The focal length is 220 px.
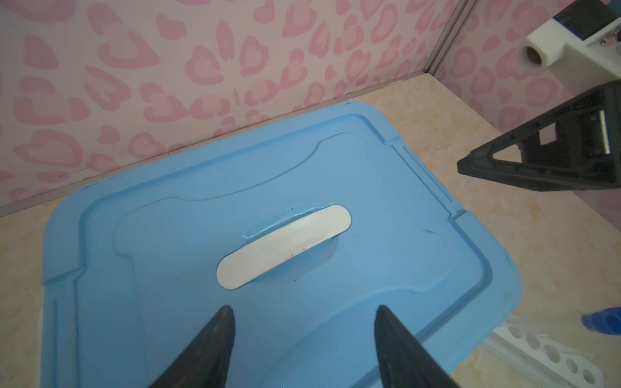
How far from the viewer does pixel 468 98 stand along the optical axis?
0.62 metres

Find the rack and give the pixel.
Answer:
(544, 352)

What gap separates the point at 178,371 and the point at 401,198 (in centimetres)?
20.1

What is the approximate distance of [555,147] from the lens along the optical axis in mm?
218

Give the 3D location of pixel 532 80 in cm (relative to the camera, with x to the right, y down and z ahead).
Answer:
(53.5, -24.6, 50.1)

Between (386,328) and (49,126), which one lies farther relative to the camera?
(49,126)

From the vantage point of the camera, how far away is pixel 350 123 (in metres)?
0.25

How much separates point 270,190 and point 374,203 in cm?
9.7

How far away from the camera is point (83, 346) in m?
0.14

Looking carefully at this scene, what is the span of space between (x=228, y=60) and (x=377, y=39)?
0.35 metres

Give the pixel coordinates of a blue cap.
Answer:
(603, 319)

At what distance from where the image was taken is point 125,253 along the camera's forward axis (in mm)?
163

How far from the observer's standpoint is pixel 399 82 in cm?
61.0

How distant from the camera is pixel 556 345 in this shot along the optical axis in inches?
10.57

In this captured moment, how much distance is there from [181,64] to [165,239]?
0.30 m

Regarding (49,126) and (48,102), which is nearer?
(48,102)

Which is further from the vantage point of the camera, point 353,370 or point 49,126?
point 49,126

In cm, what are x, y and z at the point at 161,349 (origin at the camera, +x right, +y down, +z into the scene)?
(-8.9, 9.2, 13.7)

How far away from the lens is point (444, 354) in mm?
148
